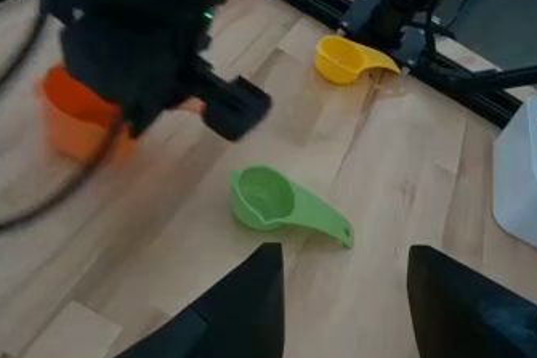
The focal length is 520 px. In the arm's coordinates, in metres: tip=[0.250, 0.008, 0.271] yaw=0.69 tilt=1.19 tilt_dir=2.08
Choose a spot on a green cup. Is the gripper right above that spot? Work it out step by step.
Green cup: pixel (273, 203)
Going straight down, the gripper lands: below the picture
Gap right in the picture ≈ 0.063 m
Gap up in the picture ≈ 0.262 m
Picture right, in the arm's axes = (cos(yaw), sin(yaw)) = (cos(0.69), sin(0.69)) = (0.771, 0.637)
Picture up, in the arm's axes = (-sin(yaw), cos(yaw)) = (-0.637, 0.771)
Move = gap right * picture right + gap up * picture up = 0.063 * (0.771, 0.637) + 0.262 * (-0.637, 0.771) = (-0.118, 0.242) m
New position = tip + move = (0.250, 0.008) + (-0.118, 0.242) = (0.132, 0.250) m
Distance to move = sqrt((-0.118)^2 + 0.242^2) = 0.269 m
Lined up (within 0.02 m)? 0.269 >= 0.02, so no
